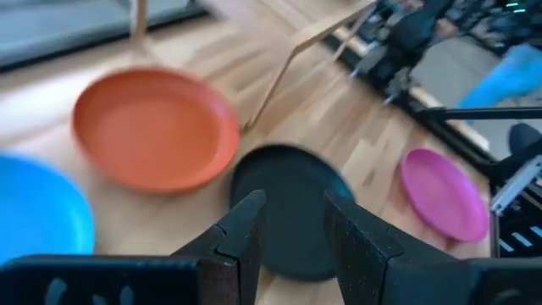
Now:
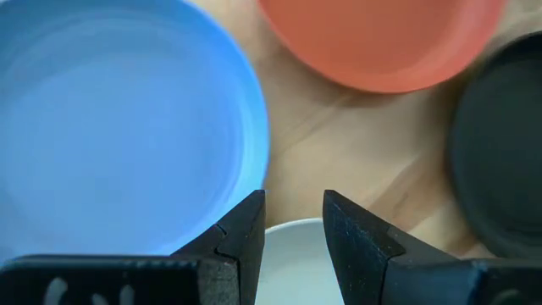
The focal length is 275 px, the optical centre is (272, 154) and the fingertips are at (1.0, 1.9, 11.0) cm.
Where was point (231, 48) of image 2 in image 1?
[62, 180]
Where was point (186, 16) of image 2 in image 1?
[21, 167]
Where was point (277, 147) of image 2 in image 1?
[105, 240]
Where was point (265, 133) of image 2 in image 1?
[91, 230]
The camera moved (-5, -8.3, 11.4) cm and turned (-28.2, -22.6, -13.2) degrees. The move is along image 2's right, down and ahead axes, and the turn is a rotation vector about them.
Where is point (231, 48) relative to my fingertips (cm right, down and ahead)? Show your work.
Match in image 1: (62, 180)
Lens distortion: small
With the camera's turn undone = (62, 180) rotated by (28.2, 22.6, 13.2) degrees = (202, 12)
Shift in y = 12 - 48 = -36 px
Pixels from centre = 12 - 154 = -142 px
Depth = (focal length * move down - pixels from centre * move ahead) / shift = (275 * (-8.3) - (-142) * 11.4) / (-36) = (-2282.5 - (-1618.8)) / (-36) = -663.7 / (-36) = 18.4 cm
Right of the camera = (x - centre x) * depth / focal length = (231 - 272) * 18.4 / 275 = -2.7 cm
Down from the camera = (y - centre y) * depth / focal length = (48 - 154) * 18.4 / 275 = -7.1 cm
Offset = (right, down, depth) - fingertips = (-2.7, -7.1, 18.4) - (1.0, 1.9, 11.0) = (-3.7, -9.0, 7.4) cm
Between the fingers? no
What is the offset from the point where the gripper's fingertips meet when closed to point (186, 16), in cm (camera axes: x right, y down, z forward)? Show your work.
Match in image 1: (21, 167)
Lens distortion: small
With the camera's turn undone = (21, 167) rotated by (28.2, 22.6, 13.2) degrees = (172, -7)
Shift in y = -7 - 16 = -23 px
Pixels from centre = -7 - 154 = -161 px
Depth = (focal length * move down - pixels from centre * move ahead) / shift = (275 * (-8.3) - (-161) * 11.4) / (-23) = (-2282.5 - (-1835.4)) / (-23) = -447.1 / (-23) = 19.4 cm
Right of the camera = (x - centre x) * depth / focal length = (186 - 272) * 19.4 / 275 = -6.1 cm
Down from the camera = (y - centre y) * depth / focal length = (16 - 154) * 19.4 / 275 = -9.7 cm
Offset = (right, down, depth) - fingertips = (-6.1, -9.7, 19.4) - (1.0, 1.9, 11.0) = (-7.1, -11.6, 8.4) cm
Between the fingers? no
